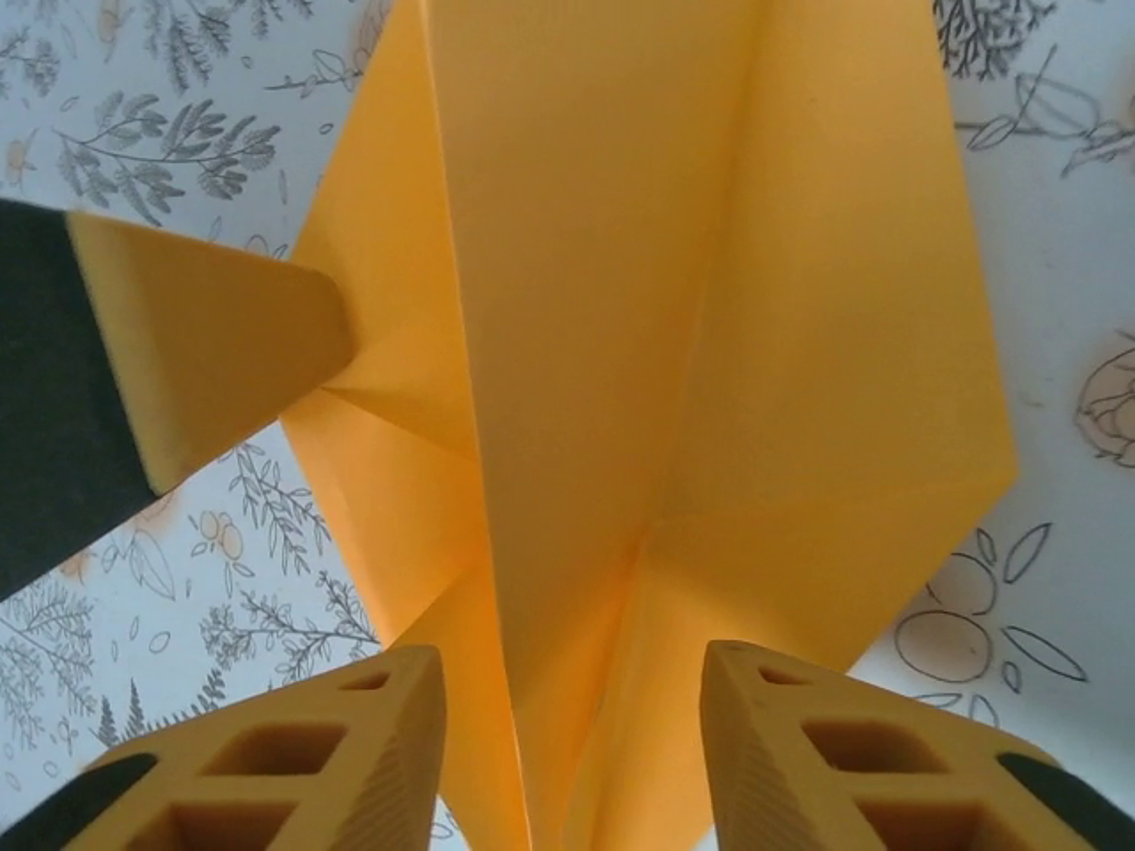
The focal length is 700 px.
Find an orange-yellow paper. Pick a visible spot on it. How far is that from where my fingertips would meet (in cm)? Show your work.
Where the fingertips would meet: at (573, 679), depth ≈ 9.4 cm
Orange-yellow paper: at (667, 399), depth ≈ 11.5 cm
Forward = object depth - fingertip depth = 11.5 - 9.4 = 2.1 cm
Right of the fingertips ≈ 1.6 cm
Down from the fingertips ≈ -3.8 cm
Total distance = sqrt(forward^2 + right^2 + down^2) = sqrt(2.1^2 + 1.6^2 + (-3.8)^2) = 4.6 cm
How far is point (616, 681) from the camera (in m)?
0.13
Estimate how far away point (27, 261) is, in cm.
8.0
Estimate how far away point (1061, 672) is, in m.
0.10
